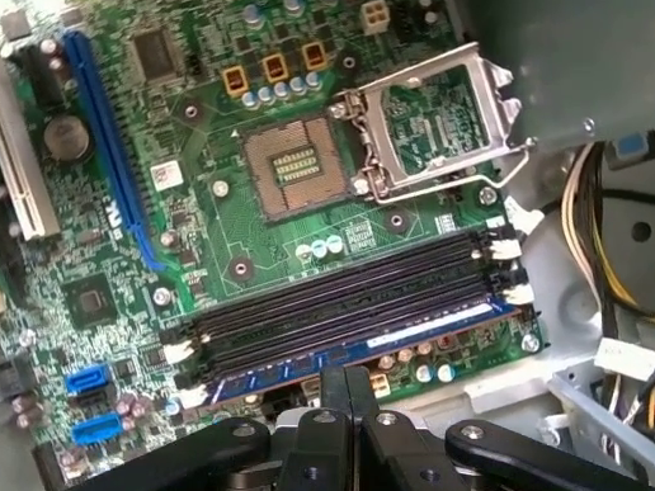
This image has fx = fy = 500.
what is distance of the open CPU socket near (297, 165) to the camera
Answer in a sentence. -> I'd estimate 8.9 inches.
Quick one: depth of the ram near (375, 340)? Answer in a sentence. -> I'd estimate 8.4 inches.
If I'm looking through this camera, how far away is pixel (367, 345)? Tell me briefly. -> Maybe 8.4 inches.
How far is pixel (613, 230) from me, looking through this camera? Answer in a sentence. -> I'd estimate 9.7 inches.
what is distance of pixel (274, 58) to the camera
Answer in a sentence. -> Pixel (274, 58) sits about 8.6 inches away.
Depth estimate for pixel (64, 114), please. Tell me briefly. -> Somewhere near 8.6 inches.
